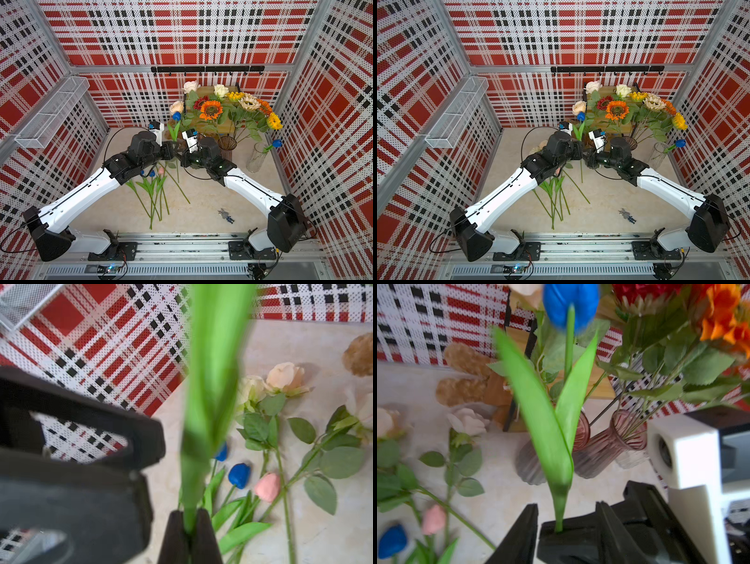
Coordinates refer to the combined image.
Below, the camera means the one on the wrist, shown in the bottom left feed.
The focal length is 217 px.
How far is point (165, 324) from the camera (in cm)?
68.8
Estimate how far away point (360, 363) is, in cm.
32.7
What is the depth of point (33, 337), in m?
0.51
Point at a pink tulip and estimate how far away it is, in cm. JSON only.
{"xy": [268, 487], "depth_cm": 34.0}
